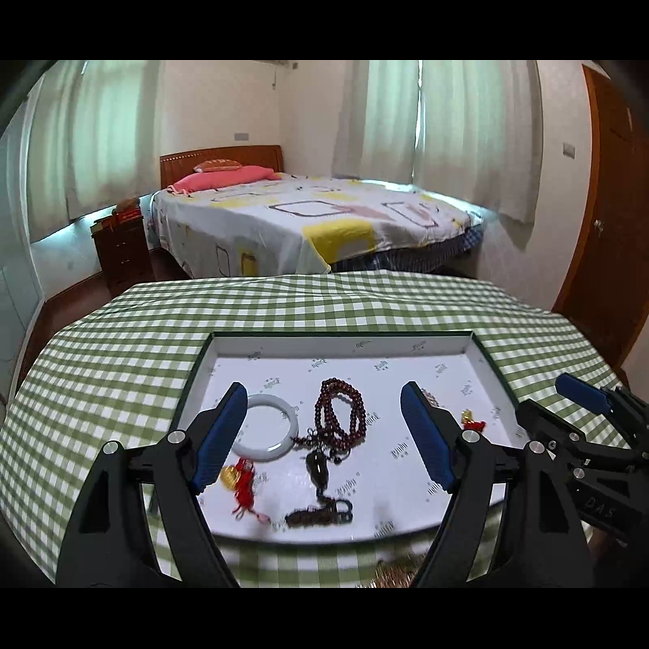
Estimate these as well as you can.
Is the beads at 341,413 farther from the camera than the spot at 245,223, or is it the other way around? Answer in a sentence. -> Looking at the beads at 341,413 and the spot at 245,223, the one further back is the spot at 245,223.
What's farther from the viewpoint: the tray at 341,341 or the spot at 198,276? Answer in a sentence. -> Of the tray at 341,341 and the spot at 198,276, the camera is farther from the spot at 198,276.
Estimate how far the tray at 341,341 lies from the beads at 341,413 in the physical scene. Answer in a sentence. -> A string stretched from the beads at 341,413 to the tray at 341,341 would measure 8.5 cm.
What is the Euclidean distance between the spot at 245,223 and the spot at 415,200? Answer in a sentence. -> The vector from the spot at 245,223 to the spot at 415,200 has a length of 101.6 cm.
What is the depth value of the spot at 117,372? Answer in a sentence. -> From the viewpoint of this photo, the spot at 117,372 is 24.2 cm away.
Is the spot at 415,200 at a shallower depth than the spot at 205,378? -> No
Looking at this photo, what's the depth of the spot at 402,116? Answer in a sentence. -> From the viewpoint of this photo, the spot at 402,116 is 126.5 cm away.
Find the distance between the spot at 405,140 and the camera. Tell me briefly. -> The depth of the spot at 405,140 is 135.8 cm.
